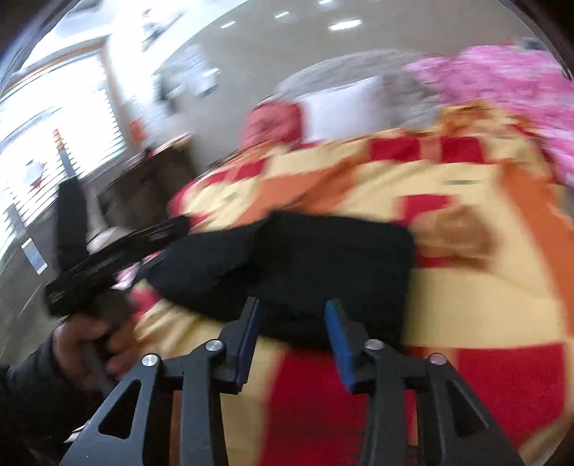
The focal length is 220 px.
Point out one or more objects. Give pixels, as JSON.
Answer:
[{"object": "bright window", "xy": [53, 118]}]

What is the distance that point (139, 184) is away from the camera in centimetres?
145.0

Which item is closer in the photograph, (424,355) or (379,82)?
(424,355)

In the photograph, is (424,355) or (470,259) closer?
(424,355)

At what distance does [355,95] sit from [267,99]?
53.0cm

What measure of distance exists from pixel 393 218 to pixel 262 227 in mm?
158

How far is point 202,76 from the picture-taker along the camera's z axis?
4.276 ft

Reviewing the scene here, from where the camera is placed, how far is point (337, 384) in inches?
4.99

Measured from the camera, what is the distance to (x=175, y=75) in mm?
1341

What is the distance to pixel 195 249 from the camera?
296mm

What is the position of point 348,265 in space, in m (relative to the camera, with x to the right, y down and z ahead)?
(0.049, 0.016, 0.184)

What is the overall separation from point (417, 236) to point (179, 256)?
31.8 centimetres

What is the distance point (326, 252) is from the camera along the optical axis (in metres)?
0.201

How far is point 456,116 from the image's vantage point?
489 mm

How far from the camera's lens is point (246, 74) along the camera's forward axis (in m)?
1.203

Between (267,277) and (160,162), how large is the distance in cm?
191.3

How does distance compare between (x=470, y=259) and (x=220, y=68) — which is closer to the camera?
(x=470, y=259)

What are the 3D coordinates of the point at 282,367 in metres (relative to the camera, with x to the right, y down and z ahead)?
(-0.007, 0.092, 0.150)
